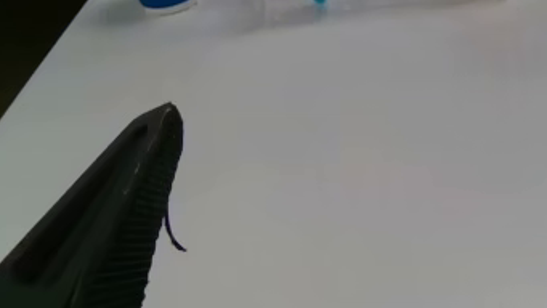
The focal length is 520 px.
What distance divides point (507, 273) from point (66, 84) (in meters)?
0.38

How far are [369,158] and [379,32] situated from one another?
0.523 feet

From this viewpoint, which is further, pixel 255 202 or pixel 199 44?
pixel 199 44

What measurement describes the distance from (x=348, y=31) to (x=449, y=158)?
7.10 inches

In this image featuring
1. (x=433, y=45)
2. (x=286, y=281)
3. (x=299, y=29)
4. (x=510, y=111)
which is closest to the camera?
(x=286, y=281)

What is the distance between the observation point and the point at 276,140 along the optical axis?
0.36 meters

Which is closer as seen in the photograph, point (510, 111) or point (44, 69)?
point (510, 111)

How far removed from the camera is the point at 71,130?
41.0cm

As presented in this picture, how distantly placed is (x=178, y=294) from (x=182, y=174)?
0.09m

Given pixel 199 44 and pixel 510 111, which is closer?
pixel 510 111

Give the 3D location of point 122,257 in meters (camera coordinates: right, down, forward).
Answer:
(-0.025, 0.017, 0.090)

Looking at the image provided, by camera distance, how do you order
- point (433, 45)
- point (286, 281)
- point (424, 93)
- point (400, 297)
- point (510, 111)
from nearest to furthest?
point (400, 297) < point (286, 281) < point (510, 111) < point (424, 93) < point (433, 45)

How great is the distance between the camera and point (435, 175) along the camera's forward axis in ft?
1.00

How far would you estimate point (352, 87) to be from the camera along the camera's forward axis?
1.276ft

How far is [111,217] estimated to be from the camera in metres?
0.09

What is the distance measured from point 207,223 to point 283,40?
0.680 feet

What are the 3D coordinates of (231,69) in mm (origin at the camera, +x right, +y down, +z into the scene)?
(-33, -70, 436)

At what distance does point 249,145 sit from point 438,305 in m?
0.17

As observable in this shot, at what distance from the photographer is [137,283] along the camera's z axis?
0.10 metres

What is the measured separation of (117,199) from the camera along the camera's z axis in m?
0.09

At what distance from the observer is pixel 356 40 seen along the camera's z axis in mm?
436

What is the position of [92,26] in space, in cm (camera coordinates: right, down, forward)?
(-18.0, -12.9, 54.0)

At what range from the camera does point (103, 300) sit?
0.08 metres
